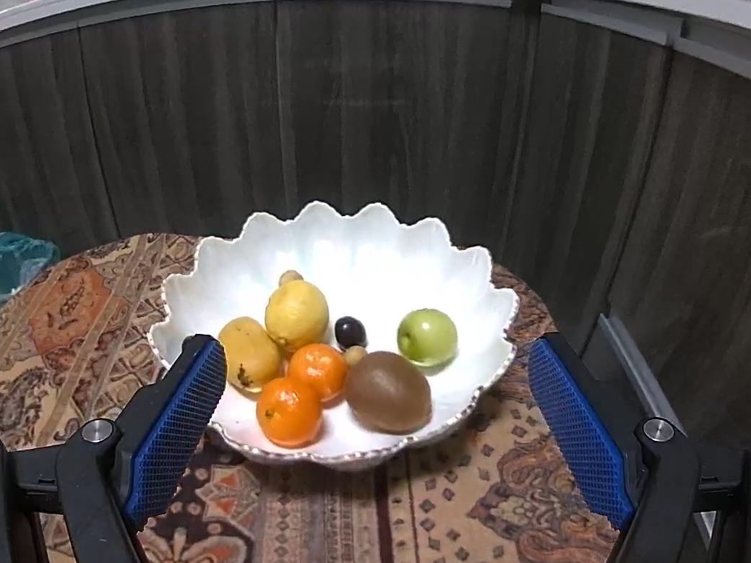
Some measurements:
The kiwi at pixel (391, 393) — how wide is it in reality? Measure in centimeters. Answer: 6 centimeters
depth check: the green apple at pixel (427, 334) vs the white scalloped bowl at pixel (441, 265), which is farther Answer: the white scalloped bowl
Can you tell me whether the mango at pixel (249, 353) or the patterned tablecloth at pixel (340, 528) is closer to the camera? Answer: the patterned tablecloth
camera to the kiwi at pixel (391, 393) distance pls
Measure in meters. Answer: 0.28 meters
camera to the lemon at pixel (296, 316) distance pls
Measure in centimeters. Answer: 34 centimeters
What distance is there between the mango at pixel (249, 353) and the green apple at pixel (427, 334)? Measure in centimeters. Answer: 14 centimeters
